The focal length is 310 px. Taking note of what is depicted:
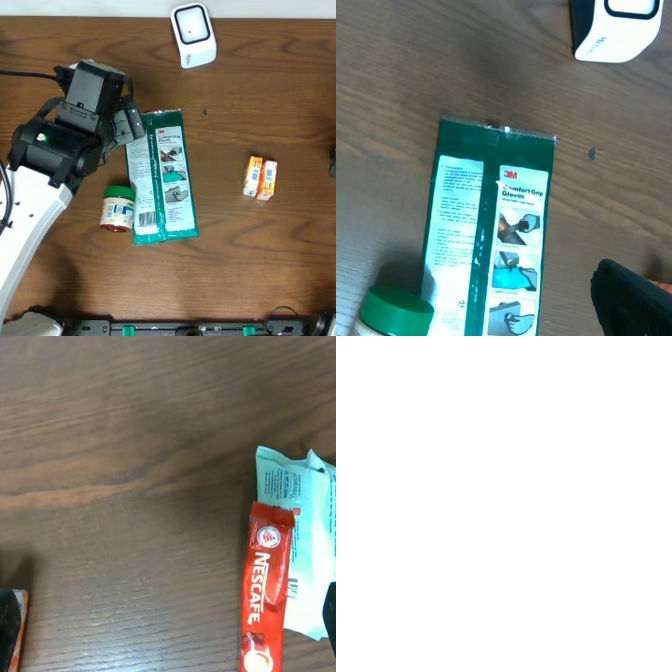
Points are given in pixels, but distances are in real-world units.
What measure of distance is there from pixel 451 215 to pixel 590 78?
0.256 m

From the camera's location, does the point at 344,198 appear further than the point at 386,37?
No

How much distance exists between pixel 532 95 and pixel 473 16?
124 mm

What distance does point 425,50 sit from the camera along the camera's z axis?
0.353m

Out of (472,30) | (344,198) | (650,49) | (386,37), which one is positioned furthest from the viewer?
(650,49)

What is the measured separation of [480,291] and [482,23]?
1.040 ft

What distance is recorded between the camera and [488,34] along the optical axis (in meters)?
0.384

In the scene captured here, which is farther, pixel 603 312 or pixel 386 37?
pixel 386 37

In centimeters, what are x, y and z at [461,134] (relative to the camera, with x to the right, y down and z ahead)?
(-4.9, -3.8, 35.0)

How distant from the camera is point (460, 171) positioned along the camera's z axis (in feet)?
1.119

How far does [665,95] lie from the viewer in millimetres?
460

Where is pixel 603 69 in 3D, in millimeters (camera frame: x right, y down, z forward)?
(130, -132, 433)

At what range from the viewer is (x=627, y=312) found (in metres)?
0.082

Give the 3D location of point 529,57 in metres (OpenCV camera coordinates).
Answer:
(0.030, -0.141, 0.398)

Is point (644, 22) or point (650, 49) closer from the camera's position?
point (644, 22)

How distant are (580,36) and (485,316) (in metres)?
0.347

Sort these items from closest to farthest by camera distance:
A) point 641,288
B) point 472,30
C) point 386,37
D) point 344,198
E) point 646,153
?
point 641,288, point 344,198, point 386,37, point 472,30, point 646,153

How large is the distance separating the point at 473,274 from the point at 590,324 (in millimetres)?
154

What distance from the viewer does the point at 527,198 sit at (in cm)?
36.2

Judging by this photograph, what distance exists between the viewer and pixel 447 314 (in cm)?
31.1

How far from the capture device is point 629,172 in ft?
1.383

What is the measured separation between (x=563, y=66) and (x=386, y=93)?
22.8 centimetres

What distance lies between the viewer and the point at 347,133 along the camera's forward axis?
12.19 inches
